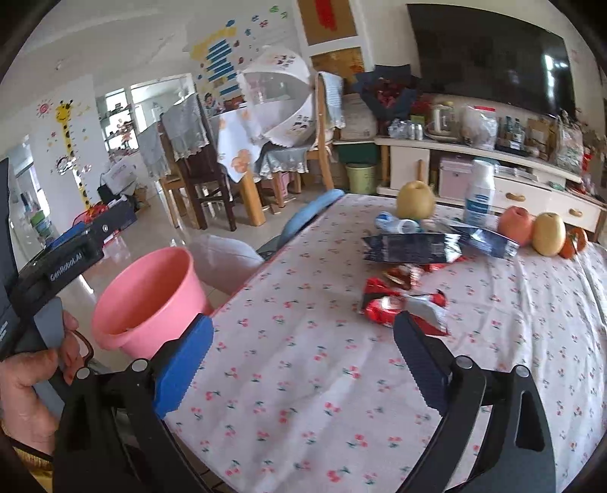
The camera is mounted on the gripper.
The z-distance from the camera to the point at x=418, y=364 is 3.1 in.
The direct distance between the point at x=264, y=360 and the point at x=278, y=126 works out to 48.2 in.
The distance between the lens and the point at x=313, y=109 is 46.6 in.
